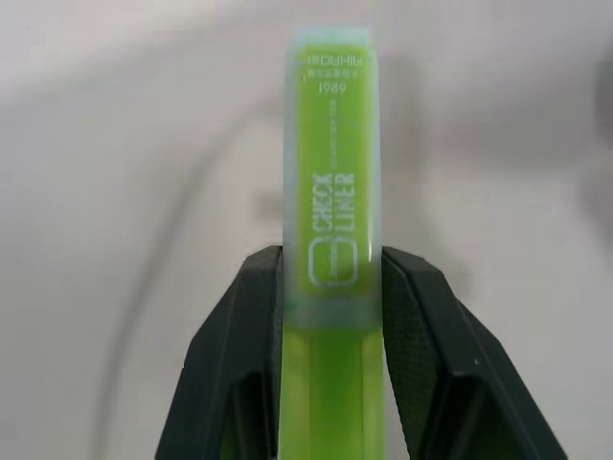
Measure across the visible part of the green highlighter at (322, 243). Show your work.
Actual size ≈ 2.4 cm
Opposite edges: (283, 243), (380, 243)
Apparent size = 380 − 283 = 97 px
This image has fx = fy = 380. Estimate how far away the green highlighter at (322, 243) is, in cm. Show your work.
Distance from the camera = focal length × actual size ÷ apparent size = 380 × 2.4 ÷ 97 = 9.4 cm
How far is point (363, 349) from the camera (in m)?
0.090
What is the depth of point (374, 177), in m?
0.095
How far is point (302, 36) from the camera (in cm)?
10.0
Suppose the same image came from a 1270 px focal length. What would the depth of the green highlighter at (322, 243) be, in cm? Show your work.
Distance from the camera = focal length × actual size ÷ apparent size = 1270 × 2.4 ÷ 97 = 31.4 cm
